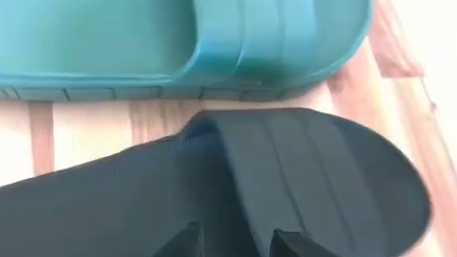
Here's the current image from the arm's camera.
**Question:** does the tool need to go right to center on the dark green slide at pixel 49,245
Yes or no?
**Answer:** no

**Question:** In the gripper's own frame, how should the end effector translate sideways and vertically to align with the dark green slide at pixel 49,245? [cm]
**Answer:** left 8.2 cm and down 2.9 cm

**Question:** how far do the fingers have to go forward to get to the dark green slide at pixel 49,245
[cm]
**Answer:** around 3.9 cm

